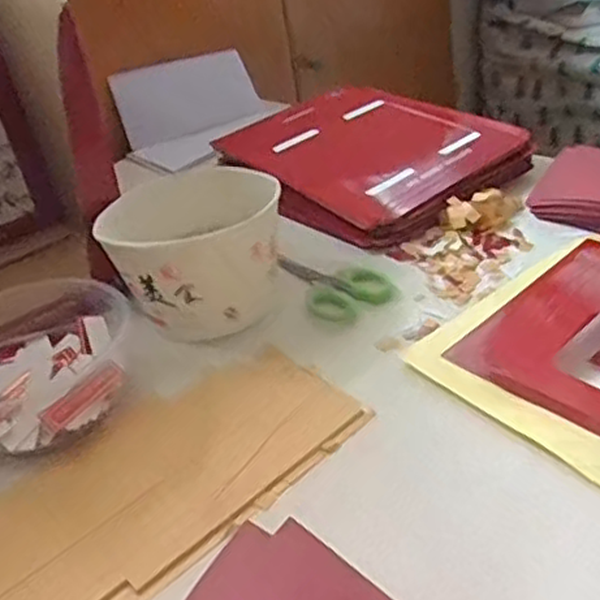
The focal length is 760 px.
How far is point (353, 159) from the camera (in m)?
0.753
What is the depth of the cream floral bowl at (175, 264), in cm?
59.0
